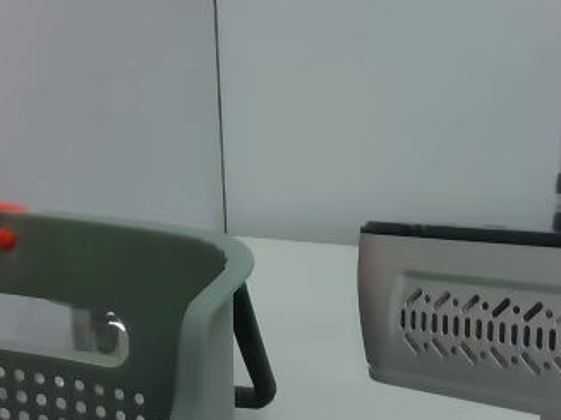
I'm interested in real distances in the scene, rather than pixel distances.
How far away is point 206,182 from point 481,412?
1.389ft

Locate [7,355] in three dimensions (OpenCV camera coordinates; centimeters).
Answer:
(-11.9, 6.3, 44.9)

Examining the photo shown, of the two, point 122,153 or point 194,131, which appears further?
point 194,131

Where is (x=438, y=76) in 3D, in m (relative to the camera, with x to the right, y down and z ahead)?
(0.138, -0.117, 0.935)

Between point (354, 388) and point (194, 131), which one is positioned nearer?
point (354, 388)

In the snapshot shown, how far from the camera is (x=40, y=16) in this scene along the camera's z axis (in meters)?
0.709

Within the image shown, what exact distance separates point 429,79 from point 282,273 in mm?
217

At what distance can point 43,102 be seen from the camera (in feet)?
2.355

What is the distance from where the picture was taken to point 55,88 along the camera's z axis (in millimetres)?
731

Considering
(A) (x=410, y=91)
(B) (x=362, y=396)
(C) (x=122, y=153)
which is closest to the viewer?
(B) (x=362, y=396)

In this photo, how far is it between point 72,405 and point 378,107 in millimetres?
573

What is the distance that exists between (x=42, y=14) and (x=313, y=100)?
0.324 meters

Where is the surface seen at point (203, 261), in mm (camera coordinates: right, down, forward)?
(-29, 19, 391)

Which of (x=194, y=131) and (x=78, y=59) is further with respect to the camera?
(x=194, y=131)

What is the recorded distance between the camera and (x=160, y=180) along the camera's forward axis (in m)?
0.899

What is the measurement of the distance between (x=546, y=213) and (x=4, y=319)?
0.500m

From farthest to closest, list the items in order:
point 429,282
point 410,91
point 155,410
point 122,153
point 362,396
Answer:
point 410,91 → point 122,153 → point 362,396 → point 155,410 → point 429,282

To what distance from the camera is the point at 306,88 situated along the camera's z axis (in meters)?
0.969

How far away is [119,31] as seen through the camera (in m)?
0.810

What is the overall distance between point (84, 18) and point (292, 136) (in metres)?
0.281

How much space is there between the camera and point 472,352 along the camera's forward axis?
0.307 m

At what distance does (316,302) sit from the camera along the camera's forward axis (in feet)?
2.734

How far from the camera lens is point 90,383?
0.436 metres
